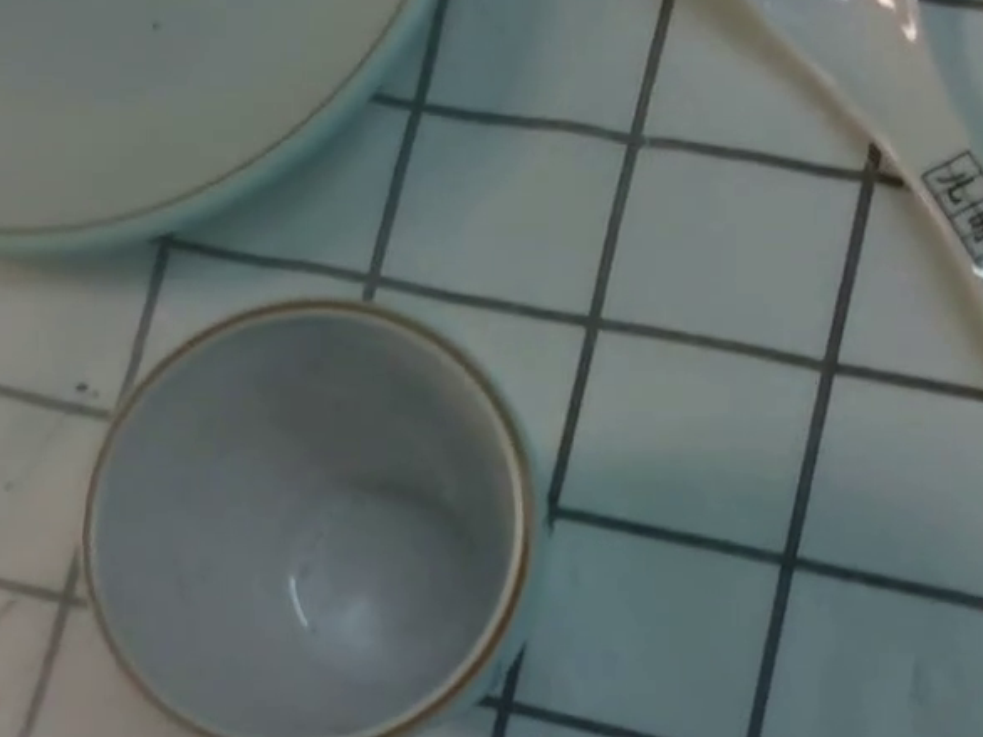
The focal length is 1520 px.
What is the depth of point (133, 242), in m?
0.314
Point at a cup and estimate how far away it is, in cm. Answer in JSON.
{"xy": [311, 524], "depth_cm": 31.1}
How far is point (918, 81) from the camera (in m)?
0.306
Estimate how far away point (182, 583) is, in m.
0.268
